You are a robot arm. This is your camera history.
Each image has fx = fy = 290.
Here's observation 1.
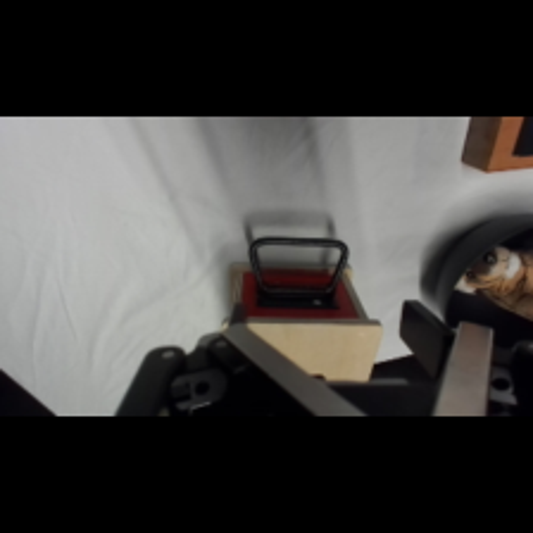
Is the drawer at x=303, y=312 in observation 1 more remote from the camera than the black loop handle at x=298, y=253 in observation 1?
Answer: no
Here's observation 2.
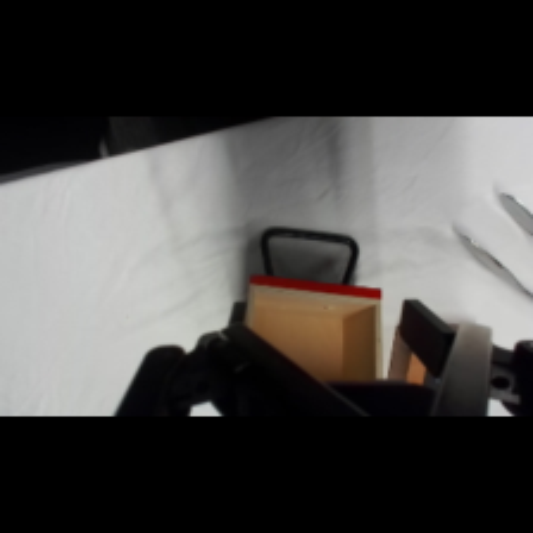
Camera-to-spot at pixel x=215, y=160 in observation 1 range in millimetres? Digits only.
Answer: 292
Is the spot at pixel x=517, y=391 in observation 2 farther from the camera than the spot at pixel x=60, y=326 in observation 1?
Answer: no
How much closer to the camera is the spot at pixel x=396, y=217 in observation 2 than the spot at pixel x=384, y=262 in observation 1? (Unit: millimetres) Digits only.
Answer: 62
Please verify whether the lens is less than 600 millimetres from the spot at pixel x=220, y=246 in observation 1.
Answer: yes
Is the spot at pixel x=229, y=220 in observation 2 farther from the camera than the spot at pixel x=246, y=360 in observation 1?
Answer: yes
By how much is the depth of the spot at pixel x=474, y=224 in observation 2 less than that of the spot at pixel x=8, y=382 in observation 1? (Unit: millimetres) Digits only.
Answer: 146
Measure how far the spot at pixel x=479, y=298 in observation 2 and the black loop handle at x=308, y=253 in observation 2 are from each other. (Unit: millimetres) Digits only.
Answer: 205
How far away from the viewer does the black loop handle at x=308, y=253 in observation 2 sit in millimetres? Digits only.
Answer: 314
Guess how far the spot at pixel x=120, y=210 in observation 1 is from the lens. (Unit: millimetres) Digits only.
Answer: 314
